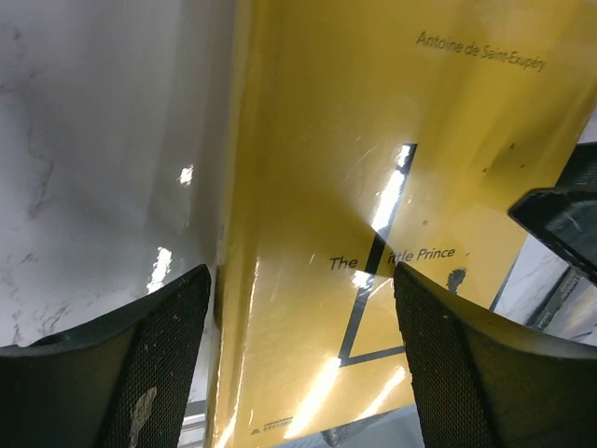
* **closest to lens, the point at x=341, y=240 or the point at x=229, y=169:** point at x=229, y=169
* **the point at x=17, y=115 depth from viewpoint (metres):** 0.09
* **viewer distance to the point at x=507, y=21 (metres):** 0.11
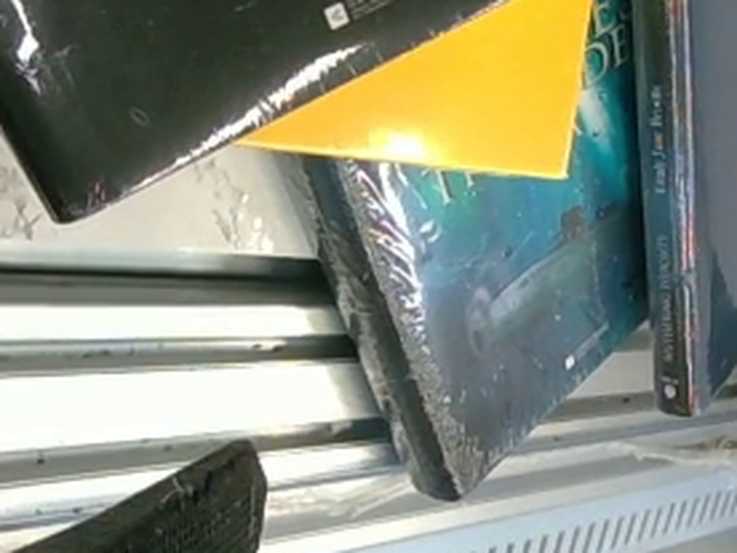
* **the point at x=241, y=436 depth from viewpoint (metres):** 0.33
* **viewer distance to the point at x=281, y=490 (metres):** 0.34
